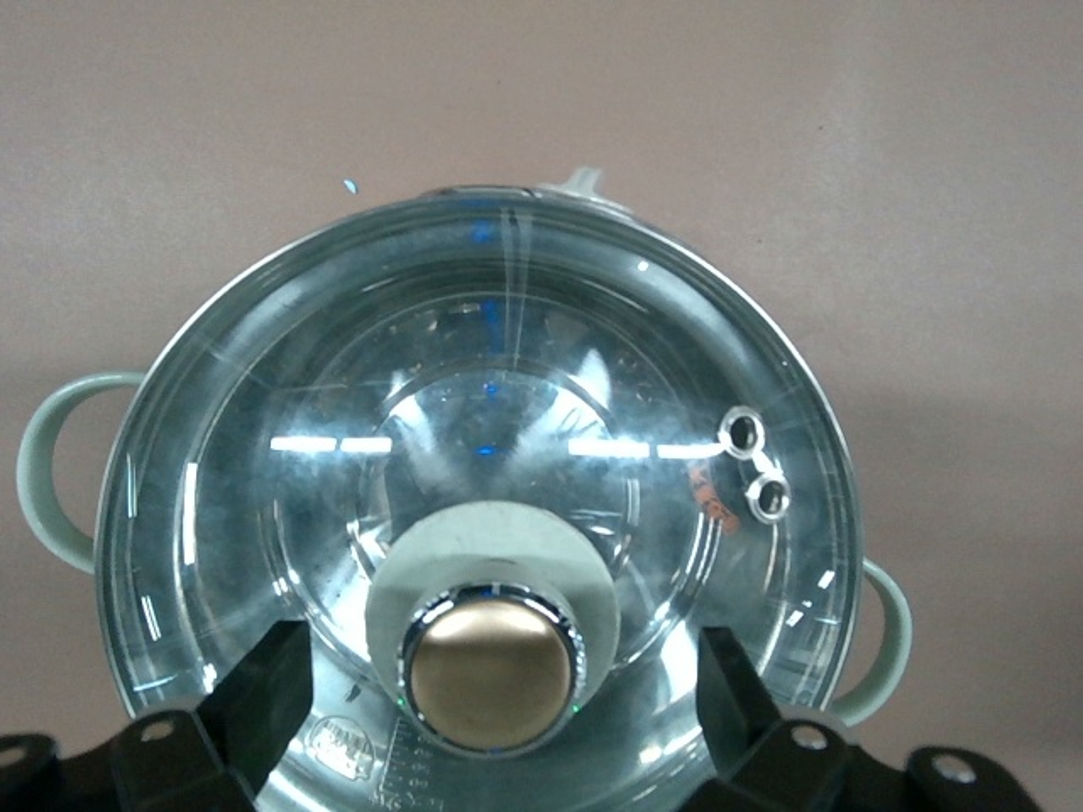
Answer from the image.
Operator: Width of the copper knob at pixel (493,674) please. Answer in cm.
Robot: 3.7 cm
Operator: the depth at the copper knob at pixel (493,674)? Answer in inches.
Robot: 5.7 in
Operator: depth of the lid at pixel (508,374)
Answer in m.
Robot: 0.204 m
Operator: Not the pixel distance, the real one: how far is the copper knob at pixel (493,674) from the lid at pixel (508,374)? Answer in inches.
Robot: 3.6 in
